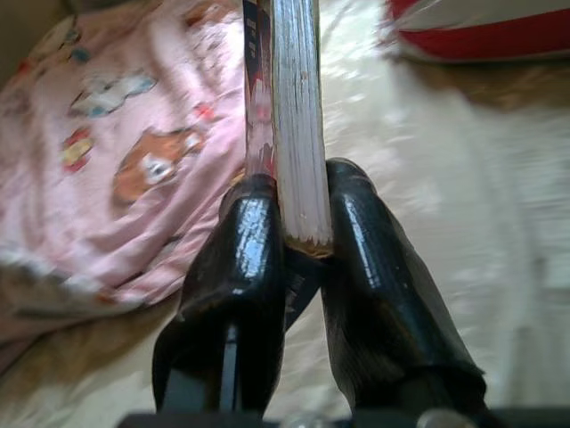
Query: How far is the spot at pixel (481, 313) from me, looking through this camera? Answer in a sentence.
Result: The distance between the lens and the spot at pixel (481, 313) is 14.2 inches.
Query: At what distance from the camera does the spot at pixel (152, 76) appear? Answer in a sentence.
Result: The spot at pixel (152, 76) is at a depth of 31.9 inches.
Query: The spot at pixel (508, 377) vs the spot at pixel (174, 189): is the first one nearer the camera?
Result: Yes.
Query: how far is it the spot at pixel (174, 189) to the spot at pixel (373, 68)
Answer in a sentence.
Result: Taking depth into account, the spot at pixel (174, 189) and the spot at pixel (373, 68) are 17.6 inches apart.
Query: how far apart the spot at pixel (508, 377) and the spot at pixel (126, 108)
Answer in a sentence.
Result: As the crow flies, the spot at pixel (508, 377) to the spot at pixel (126, 108) is 29.9 inches.
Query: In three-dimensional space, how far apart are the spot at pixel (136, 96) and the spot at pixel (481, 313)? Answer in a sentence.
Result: The spot at pixel (136, 96) and the spot at pixel (481, 313) are 29.0 inches apart.
